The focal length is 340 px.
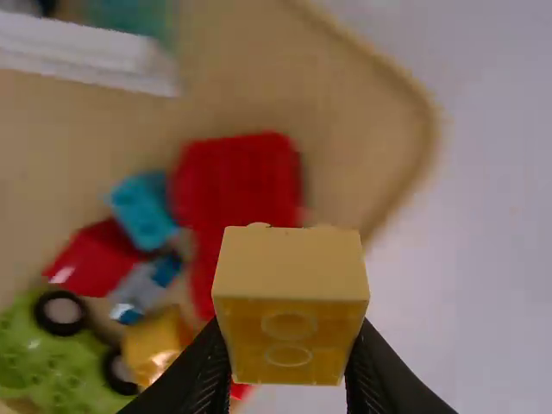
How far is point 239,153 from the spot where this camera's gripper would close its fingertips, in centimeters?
8.5

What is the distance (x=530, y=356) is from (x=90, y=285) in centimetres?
23.4

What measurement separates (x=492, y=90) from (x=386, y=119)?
1.99 inches

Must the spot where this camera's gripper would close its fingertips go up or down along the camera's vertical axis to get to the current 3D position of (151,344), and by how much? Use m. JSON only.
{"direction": "down", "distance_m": 0.037}

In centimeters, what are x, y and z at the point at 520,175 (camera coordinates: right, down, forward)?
(11.6, -1.7, 16.4)

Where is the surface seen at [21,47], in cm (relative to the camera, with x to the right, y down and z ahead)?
(-11.2, -6.9, 14.3)

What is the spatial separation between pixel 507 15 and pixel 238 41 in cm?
12.3

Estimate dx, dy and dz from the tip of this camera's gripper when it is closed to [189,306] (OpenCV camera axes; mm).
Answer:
(-52, 19, 91)

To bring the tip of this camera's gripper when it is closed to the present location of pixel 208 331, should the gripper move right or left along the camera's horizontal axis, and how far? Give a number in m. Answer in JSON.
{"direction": "left", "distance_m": 0.018}

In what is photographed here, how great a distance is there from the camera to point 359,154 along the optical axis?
0.17 metres

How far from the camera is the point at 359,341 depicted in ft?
0.25

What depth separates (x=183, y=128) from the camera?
0.567 feet

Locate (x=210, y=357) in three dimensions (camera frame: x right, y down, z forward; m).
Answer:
(-0.015, 0.031, 0.070)

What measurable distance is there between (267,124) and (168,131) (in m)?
0.05

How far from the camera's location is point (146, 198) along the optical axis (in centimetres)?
15.4

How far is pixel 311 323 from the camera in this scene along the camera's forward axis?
0.07 meters

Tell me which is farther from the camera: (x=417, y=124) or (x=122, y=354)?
(x=122, y=354)

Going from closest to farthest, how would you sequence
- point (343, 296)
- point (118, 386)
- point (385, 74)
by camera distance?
point (343, 296) → point (385, 74) → point (118, 386)

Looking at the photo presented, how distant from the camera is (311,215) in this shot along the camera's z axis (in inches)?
6.92

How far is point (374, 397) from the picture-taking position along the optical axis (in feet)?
0.20

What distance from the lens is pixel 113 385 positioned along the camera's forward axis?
0.599ft

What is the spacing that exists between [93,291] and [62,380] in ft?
0.23

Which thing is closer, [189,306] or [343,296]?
[343,296]

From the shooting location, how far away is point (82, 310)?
0.19 meters

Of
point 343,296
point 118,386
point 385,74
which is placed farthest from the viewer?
point 118,386

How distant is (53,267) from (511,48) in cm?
23.5

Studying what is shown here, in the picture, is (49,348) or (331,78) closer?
(331,78)
